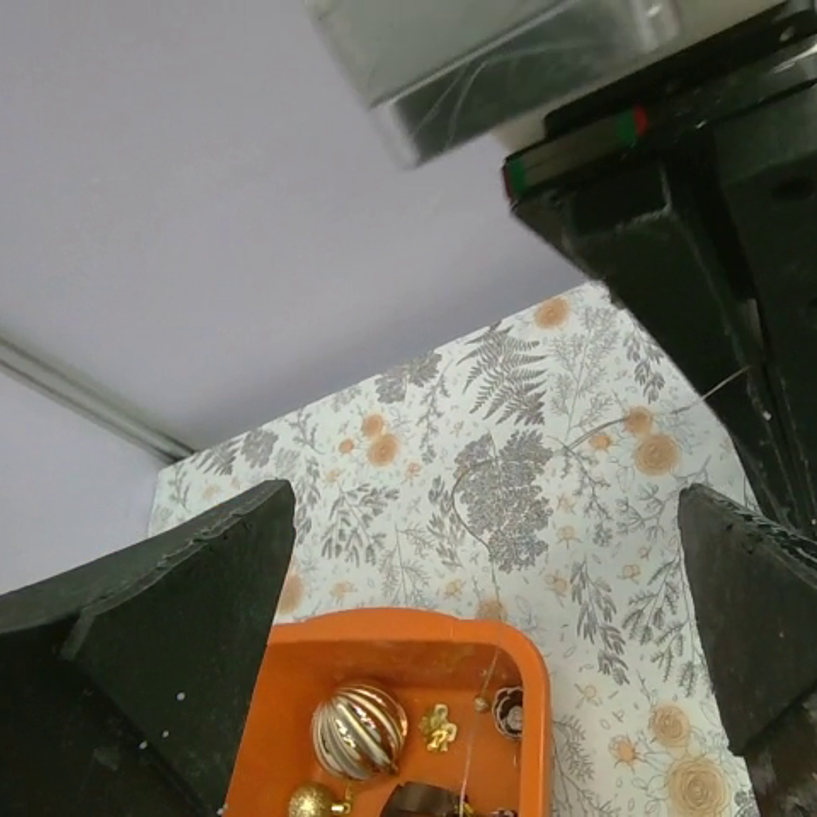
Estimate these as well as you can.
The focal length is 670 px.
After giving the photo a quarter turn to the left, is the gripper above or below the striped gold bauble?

above

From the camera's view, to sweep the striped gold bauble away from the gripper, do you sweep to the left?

yes

